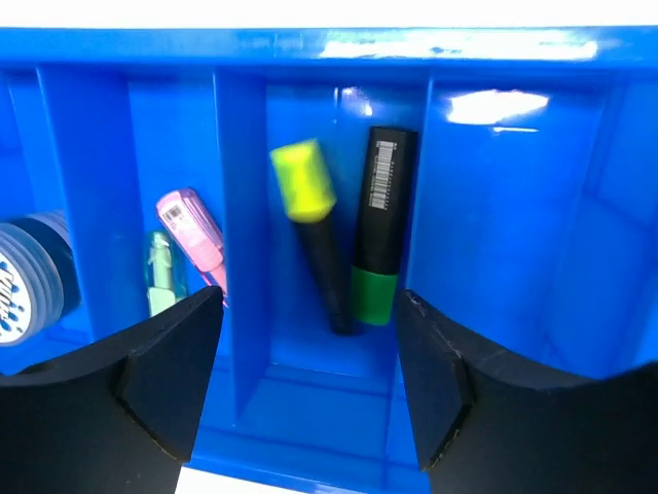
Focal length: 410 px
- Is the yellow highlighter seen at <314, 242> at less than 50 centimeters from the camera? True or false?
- true
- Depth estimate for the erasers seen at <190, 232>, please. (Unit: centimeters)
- 23.3 centimeters or so.
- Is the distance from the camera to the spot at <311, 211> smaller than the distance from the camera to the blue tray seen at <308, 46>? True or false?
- false
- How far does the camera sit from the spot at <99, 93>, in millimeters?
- The spot at <99, 93> sits about 206 millimeters away.
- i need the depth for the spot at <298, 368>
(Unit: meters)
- Somewhere near 0.264 meters.
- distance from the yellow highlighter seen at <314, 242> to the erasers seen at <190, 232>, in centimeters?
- About 7.6 centimeters, straight-line.
